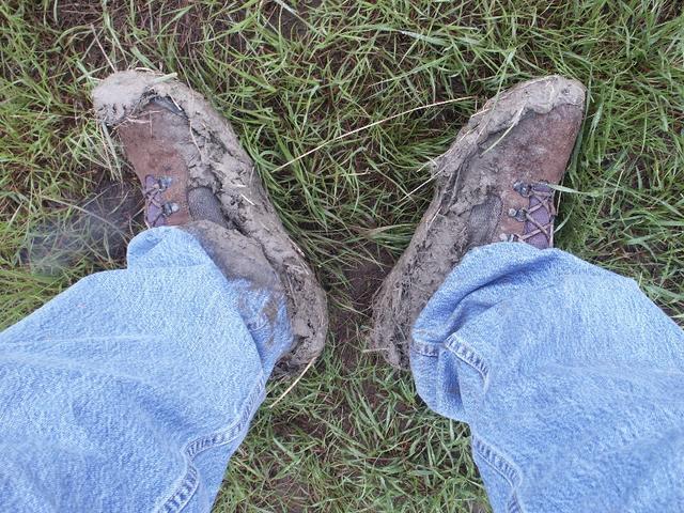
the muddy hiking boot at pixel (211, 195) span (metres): 0.292
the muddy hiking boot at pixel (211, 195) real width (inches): 4.0
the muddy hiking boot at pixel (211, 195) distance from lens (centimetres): 70.5
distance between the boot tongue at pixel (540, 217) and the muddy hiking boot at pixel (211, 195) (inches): 11.1
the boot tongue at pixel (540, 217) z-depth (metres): 0.692
